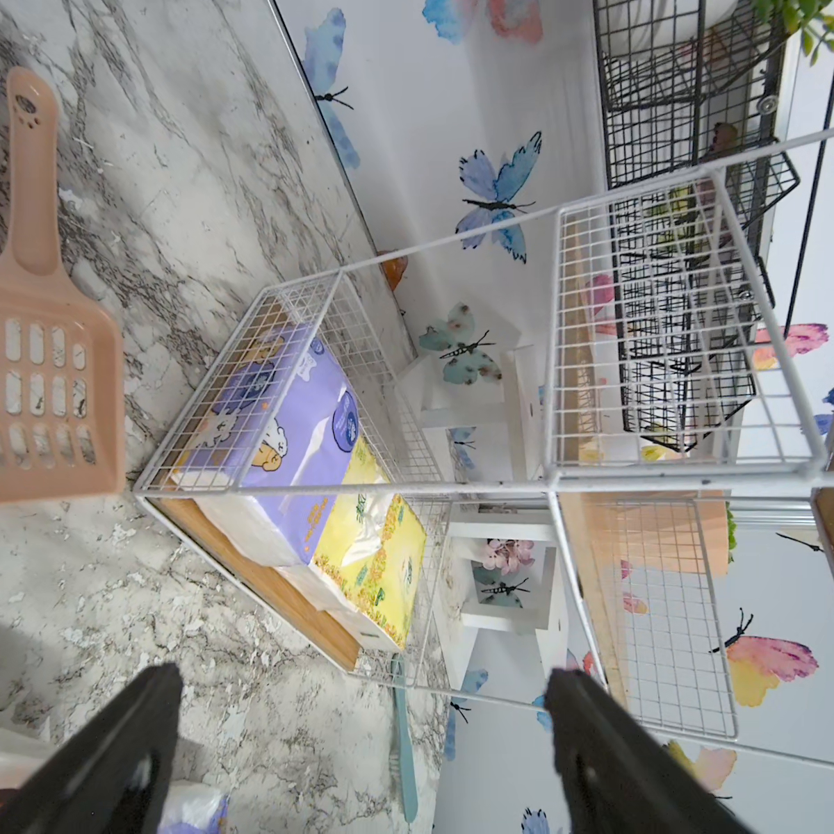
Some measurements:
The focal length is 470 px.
- Which way is the peach slotted scoop from the gripper, left or right?
[1] left
[2] right
- [1]
- Distance the end effector must still advance to draw level with the peach slotted scoop?
[1] 0.066 m
[2] 0.099 m
[3] 0.147 m
[4] 0.217 m
- [3]
